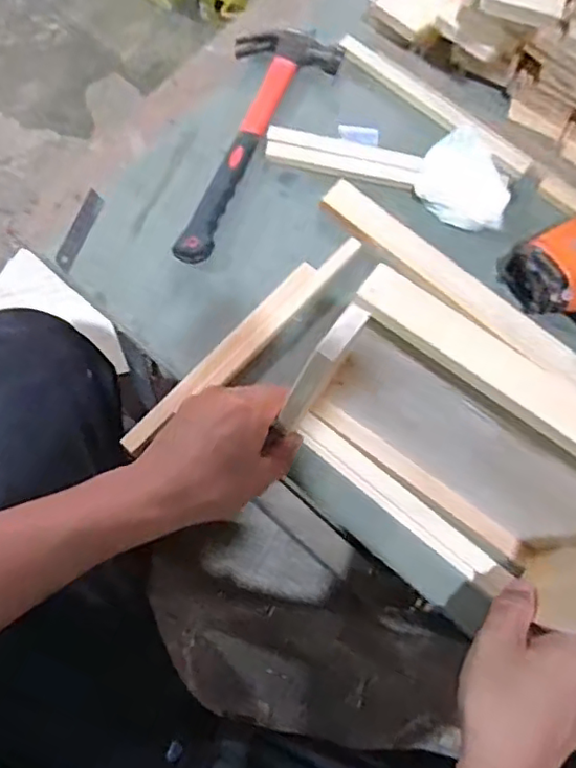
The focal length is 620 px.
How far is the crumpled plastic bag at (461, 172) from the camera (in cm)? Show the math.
Edge pixels: (430, 148), (499, 228)
Real size across the view: about 9.6 cm
Size in pixels = sqrt((499 - 430)^2 + (228 - 148)^2) = 106 px
Distance from the camera = focal length * real size / size in pixels = 620 * 9.6 / 106 = 56.2 cm
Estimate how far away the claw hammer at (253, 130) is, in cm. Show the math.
Edge pixels: (321, 42), (173, 256)
Real size across the view: about 24.8 cm
Size in pixels = sqrt((321 - 173)^2 + (256 - 42)^2) = 260 px
Distance from the camera = focal length * real size / size in pixels = 620 * 24.8 / 260 = 59.1 cm
